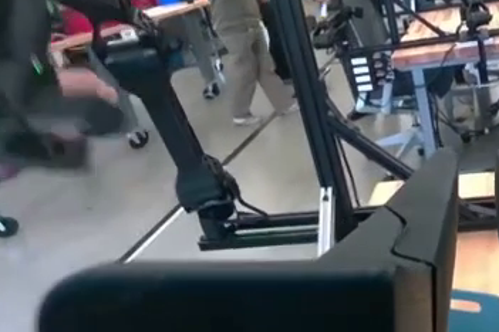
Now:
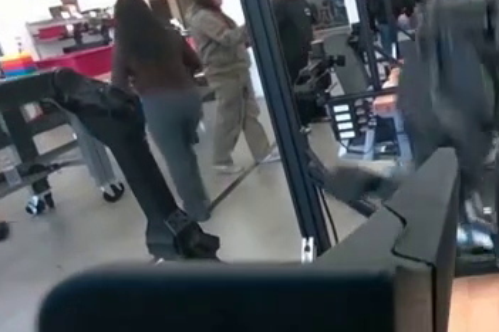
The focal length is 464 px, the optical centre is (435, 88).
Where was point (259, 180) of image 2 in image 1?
[278, 131]
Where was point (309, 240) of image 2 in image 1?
[327, 190]
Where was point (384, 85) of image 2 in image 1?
[402, 39]
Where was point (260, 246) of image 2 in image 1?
[280, 194]
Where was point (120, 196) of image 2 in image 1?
[145, 143]
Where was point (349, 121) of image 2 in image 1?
[366, 74]
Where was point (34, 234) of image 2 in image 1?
[67, 178]
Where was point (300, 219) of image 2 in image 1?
[319, 169]
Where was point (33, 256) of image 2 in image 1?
[66, 197]
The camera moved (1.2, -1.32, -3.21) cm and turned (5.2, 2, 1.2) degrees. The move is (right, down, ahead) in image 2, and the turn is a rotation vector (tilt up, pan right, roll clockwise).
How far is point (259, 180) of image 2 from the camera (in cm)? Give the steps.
Same point in image 1: (278, 131)
Lens distortion: small
Without the rotation = (278, 131) rotated by (-5.2, -2, -1.2) degrees = (259, 178)
Parallax in y = 178 - 180 = -2 px, too small to triangulate
Depth: about 358.1 cm
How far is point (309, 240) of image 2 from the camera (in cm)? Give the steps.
Same point in image 1: (327, 190)
Lens distortion: small
Without the rotation = (327, 190) rotated by (-5.2, -2, -1.2) degrees = (310, 239)
Parallax in x = 310 - 309 = 1 px, too small to triangulate
Depth: about 78.1 cm
